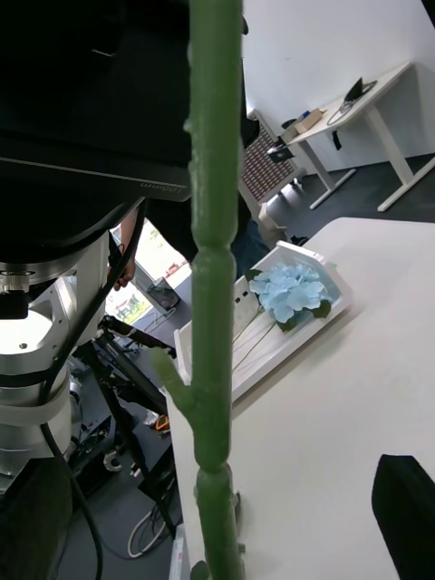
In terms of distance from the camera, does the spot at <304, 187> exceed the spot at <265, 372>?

Yes.

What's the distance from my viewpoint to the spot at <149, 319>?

The camera is separated from the spot at <149, 319> by 15.1 feet.

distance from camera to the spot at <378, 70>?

Relative to the camera, the spot at <378, 70> sits at a depth of 8.1 feet.

